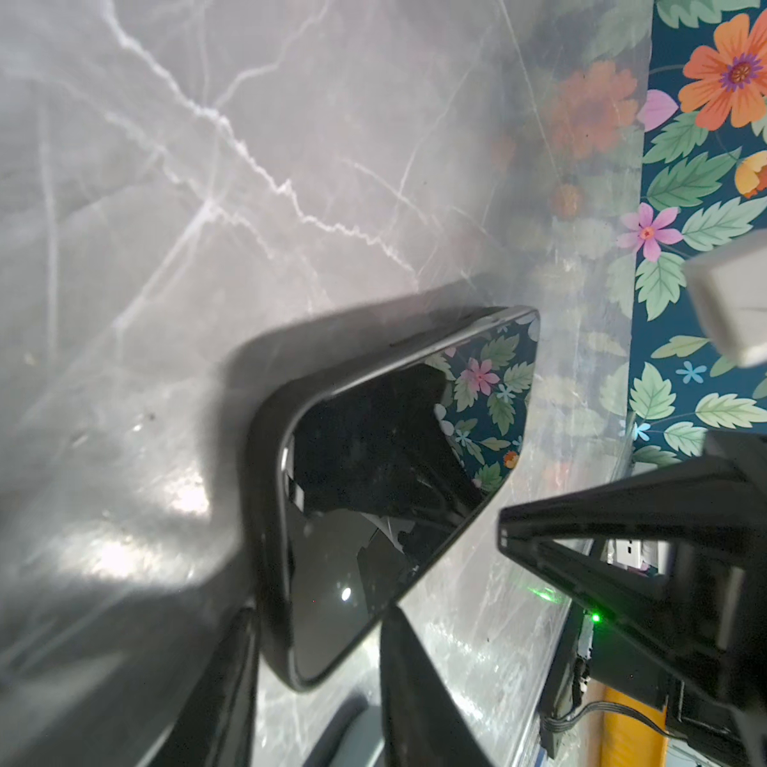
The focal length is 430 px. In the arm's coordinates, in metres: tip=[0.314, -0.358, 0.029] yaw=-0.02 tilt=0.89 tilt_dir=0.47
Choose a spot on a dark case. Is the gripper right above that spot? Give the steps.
Dark case: at (264, 517)
Spot straight below the gripper: (302, 625)
Error right in the image ≈ -0.008 m
Error up in the image ≈ 0.026 m
Image right, in the arm's axes = (cos(yaw), sin(yaw)) = (cos(-0.02), sin(-0.02)) = (1.000, -0.020)
Image up, in the arm's axes = (-sin(yaw), cos(yaw)) = (0.020, 1.000)
Move = error right * image right + error up * image up = -0.008 * (1.000, -0.020) + 0.026 * (0.020, 1.000) = (-0.007, 0.026) m
New position = tip + move = (0.314, -0.358) + (-0.007, 0.026) = (0.307, -0.332) m
Distance to move = sqrt((-0.007)^2 + 0.026^2) = 0.027 m
Lined up (within 0.02 m)? 0.027 >= 0.02, so no
